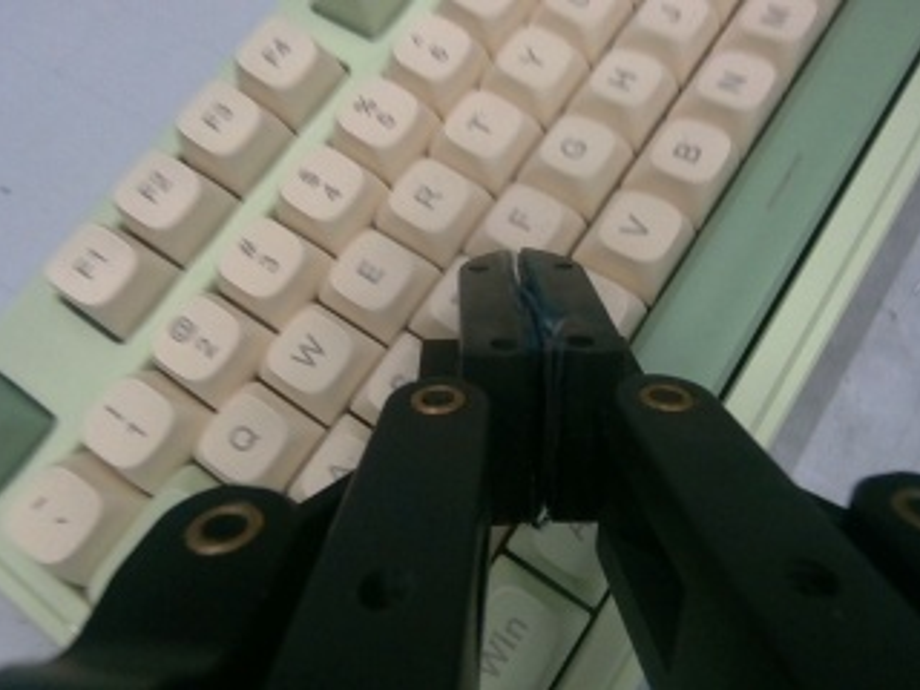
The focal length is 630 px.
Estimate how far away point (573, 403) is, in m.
0.083
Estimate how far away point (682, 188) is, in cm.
11.7
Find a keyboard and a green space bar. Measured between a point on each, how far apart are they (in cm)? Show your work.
Keyboard: at (679, 139), depth: about 12.0 cm
Green space bar: at (714, 309), depth: about 11.0 cm
Difference in the image plane: about 3.3 cm
Depth difference = 12.0 - 11.0 = 1.0 cm
Distance = sqrt(difference in the image plane^2 + depth difference^2) = sqrt(3.3^2 + 1.0^2) = 3.4 cm
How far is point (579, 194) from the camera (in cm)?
12.0
